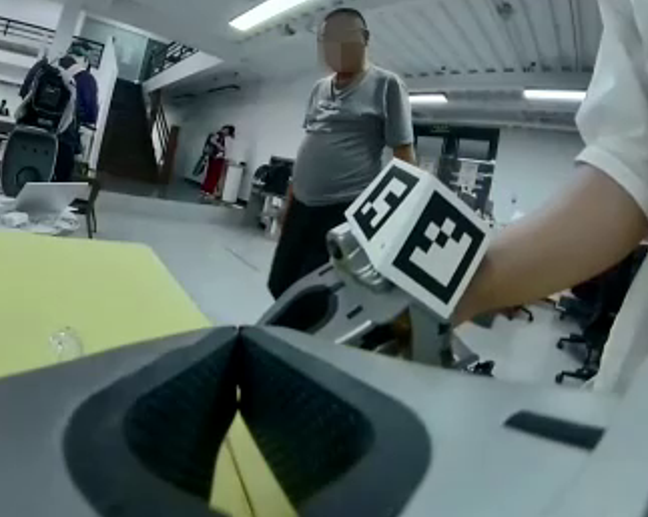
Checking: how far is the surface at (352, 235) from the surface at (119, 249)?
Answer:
0.50 meters
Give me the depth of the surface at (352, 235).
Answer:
0.23 meters
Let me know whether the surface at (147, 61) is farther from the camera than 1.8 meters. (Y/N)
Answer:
Y
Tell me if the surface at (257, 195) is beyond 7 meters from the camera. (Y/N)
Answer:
N
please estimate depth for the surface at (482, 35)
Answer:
2.32 meters
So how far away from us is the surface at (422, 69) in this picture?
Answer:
3.28 meters
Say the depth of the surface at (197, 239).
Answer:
3.20 meters
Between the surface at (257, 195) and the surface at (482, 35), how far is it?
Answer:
3.36 meters
